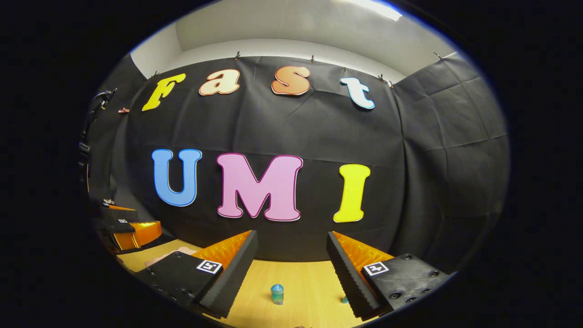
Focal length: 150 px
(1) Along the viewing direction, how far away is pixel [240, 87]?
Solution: 61.8 centimetres.
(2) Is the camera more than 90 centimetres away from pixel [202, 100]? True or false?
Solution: False.
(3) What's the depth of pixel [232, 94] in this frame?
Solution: 60.6 centimetres.
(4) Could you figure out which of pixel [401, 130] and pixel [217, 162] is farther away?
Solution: Pixel [401, 130].
